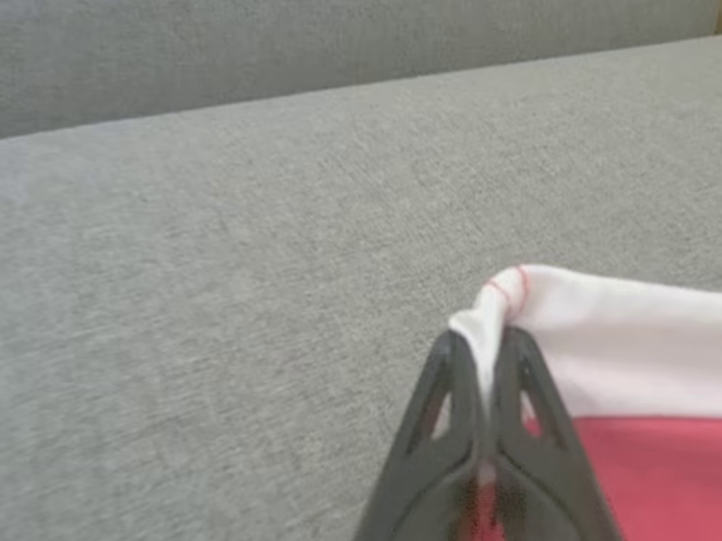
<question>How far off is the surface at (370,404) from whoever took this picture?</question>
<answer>~14.5 centimeters</answer>
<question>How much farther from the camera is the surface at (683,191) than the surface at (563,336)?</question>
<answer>~6.2 centimeters</answer>
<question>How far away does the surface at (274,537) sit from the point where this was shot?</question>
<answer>~12.7 centimeters</answer>
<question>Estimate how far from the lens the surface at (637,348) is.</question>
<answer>~14.0 centimeters</answer>
